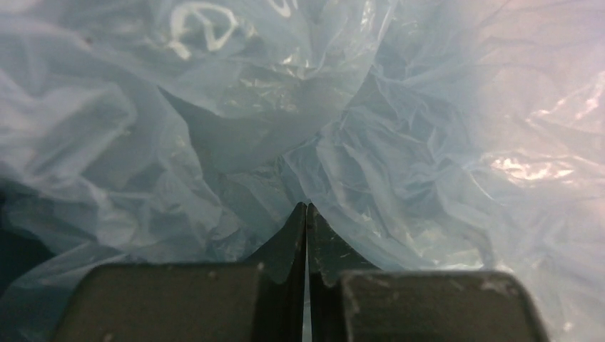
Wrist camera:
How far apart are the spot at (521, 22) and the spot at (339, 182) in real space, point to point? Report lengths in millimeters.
Straight line: 184mm.
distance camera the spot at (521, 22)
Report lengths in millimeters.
228mm.
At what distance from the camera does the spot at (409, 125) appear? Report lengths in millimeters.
It's roughly 217mm from the lens.
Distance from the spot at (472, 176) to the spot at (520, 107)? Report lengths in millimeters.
Best guess: 63mm.
